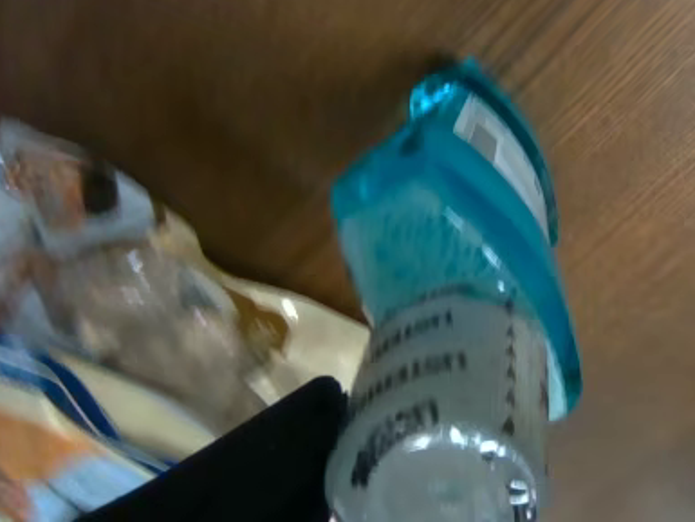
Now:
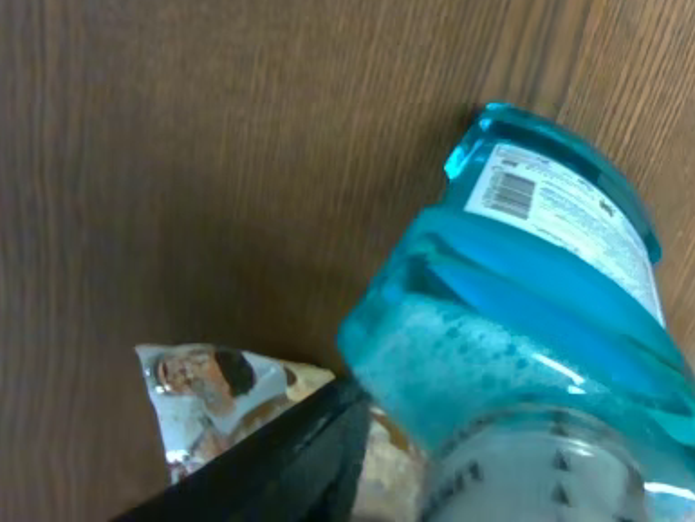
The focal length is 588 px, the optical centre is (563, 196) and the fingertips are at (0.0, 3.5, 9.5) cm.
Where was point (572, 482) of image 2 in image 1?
[516, 344]
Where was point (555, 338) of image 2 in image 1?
[508, 257]
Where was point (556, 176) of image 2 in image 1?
[510, 142]
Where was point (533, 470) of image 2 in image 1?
[493, 330]
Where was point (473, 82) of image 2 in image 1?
[460, 34]
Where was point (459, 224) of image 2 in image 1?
[451, 143]
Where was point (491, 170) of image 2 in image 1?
[467, 113]
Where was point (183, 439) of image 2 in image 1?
out of view
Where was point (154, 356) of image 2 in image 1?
[18, 146]
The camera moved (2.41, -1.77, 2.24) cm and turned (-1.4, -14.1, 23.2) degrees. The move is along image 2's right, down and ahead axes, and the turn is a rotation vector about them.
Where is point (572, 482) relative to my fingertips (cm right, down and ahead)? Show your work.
Same point in image 1: (516, 344)
Lens distortion: small
Without the rotation = (516, 344) rotated by (1.4, 14.1, -23.2) degrees = (718, 310)
Disparity in y = 310 - 482 = -172 px
Pixels from centre = 310 - 196 = 114 px
Depth = (focal length · move down - pixels from centre · move ahead) / disparity = (588 · (-1.77) - 114 · 2.24) / (-172) = (-1040.76 - 255.36) / (-172) = -1296.12 / (-172) = 7.5 cm
Right of the camera = (x - centre x) · depth / focal length = (572 - 563) · 7.5 / 588 = 0.1 cm
Down from the camera = (y - centre y) · depth / focal length = (482 - 196) · 7.5 / 588 = 3.6 cm
From the fingertips = (right, down, depth) - fingertips = (0.1, 3.6, 7.5) - (0.0, 3.5, 9.5) = (0.1, 0.1, -2.0) cm
Between the fingers? yes
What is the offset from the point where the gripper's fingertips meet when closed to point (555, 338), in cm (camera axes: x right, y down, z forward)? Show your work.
Same point in image 1: (508, 257)
Lens distortion: small
Without the rotation = (508, 257) rotated by (1.4, 14.1, -23.2) degrees = (676, 231)
Disparity in x = 676 - 555 = 121 px
Pixels from centre = 676 - 563 = 113 px
Depth = (focal length · move right - pixels from centre · move ahead) / disparity = (588 · 2.41 - 113 · 2.24) / 121 = (1417.08 - 253.12) / 121 = 1163.96 / 121 = 9.6 cm
Right of the camera = (x - centre x) · depth / focal length = (555 - 563) · 9.6 / 588 = -0.1 cm
Down from the camera = (y - centre y) · depth / focal length = (338 - 196) · 9.6 / 588 = 2.3 cm
From the fingertips = (right, down, depth) - fingertips = (-0.1, 2.3, 9.6) - (0.0, 3.5, 9.5) = (-0.1, -1.2, 0.1) cm
Between the fingers? maybe
